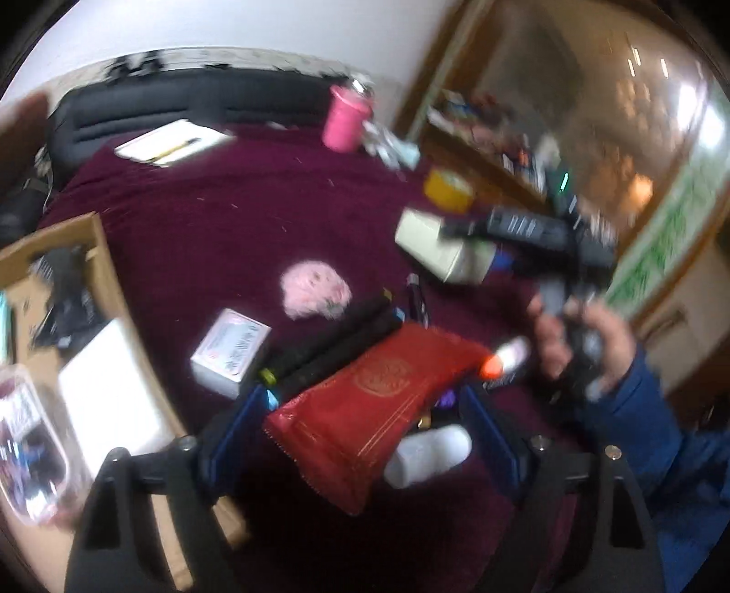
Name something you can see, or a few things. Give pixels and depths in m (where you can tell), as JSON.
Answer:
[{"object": "small white card box", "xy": [230, 347], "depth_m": 0.158}, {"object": "pink fluffy ball", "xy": [315, 287], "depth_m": 0.236}, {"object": "red packet", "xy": [378, 388], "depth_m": 0.168}, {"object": "white roll", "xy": [429, 451], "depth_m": 0.167}, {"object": "cardboard box", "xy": [104, 255]}]

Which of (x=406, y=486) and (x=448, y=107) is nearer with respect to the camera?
(x=406, y=486)

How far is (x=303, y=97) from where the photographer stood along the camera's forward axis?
1193 mm

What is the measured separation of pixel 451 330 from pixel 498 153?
1234 millimetres

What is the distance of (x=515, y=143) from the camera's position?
103.2 centimetres

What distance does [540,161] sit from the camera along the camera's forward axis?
40.63 inches

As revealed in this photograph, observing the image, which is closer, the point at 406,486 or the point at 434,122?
the point at 406,486

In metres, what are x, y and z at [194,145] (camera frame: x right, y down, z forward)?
(-0.315, -0.301, 0.385)

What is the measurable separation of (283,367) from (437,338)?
0.413 ft

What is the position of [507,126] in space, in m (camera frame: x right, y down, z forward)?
(0.774, -0.981, 1.144)

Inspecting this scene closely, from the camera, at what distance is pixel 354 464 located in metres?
0.125

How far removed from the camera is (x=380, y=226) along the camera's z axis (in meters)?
0.394

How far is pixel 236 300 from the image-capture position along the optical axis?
226 millimetres

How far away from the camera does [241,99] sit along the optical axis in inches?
39.74

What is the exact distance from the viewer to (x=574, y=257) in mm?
195

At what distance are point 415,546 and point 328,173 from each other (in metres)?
0.531

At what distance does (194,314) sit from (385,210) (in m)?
0.334

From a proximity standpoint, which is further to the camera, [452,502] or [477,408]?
[452,502]
